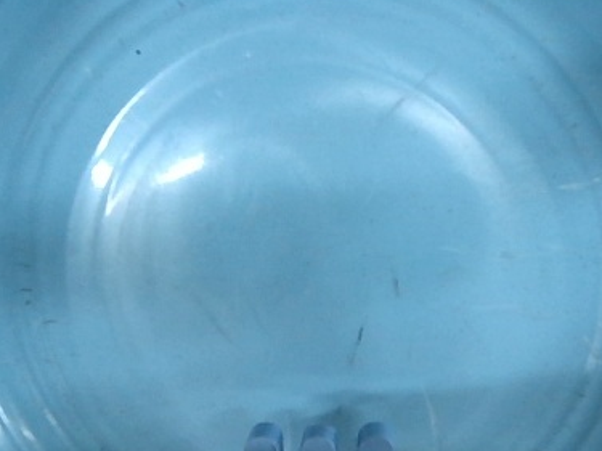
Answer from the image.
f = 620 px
Input: Point 384,307: more than 10 cm from the lens or not? (Y/N)
Output: Y
Input: How long would a straight line from point 556,95 to point 323,69 be? Give it in centimeters. Tell me briefly.
Output: Around 5.7 cm, point to point.
Input: Using depth, how far is point 390,146 from point 23,97? Give it in centimeters. Tell me briefly.
Output: 9.2 cm or so.
Input: depth of point 556,95
Give it in centimeters. Tell me briefly.
Output: Around 14.5 cm.
